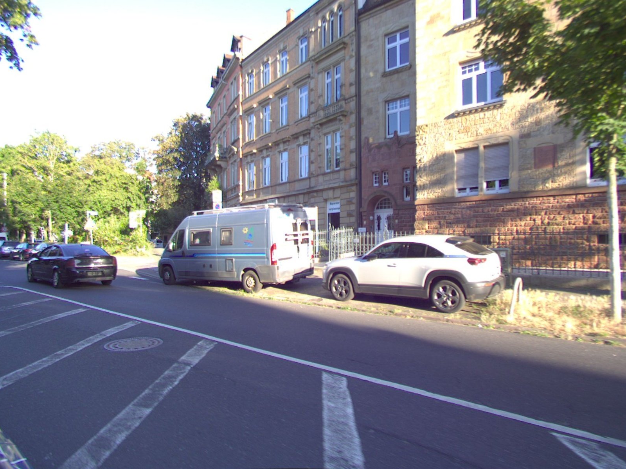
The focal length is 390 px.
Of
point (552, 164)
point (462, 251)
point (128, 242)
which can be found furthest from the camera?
point (128, 242)

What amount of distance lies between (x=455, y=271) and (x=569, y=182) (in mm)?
9039

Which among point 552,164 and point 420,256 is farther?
point 552,164

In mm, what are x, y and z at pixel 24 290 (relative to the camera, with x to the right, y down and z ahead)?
(-8282, 1580, 10858)

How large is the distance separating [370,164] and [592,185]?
10.0 meters

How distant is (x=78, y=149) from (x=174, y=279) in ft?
154

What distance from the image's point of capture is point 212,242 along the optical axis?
45.7ft

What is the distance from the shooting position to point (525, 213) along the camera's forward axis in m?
14.9

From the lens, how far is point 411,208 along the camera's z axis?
64.4 feet

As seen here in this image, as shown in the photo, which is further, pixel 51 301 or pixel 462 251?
pixel 51 301

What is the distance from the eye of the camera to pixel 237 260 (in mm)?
11635

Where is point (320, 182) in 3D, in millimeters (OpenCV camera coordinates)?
(455, -3091, 24047)

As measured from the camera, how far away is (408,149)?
19.8 metres

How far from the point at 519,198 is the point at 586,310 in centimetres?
877

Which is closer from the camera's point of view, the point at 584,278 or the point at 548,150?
the point at 584,278

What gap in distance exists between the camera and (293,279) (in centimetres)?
1158

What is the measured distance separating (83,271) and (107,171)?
112 ft

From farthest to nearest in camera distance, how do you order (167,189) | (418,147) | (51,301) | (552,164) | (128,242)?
(167,189)
(128,242)
(418,147)
(552,164)
(51,301)

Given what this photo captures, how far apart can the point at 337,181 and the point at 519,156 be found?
985cm

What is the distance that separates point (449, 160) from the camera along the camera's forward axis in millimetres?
16737

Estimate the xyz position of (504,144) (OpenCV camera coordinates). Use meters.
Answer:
(7.47, -3.43, 15.62)

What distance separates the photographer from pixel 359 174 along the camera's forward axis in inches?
856

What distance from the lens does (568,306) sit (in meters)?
7.51
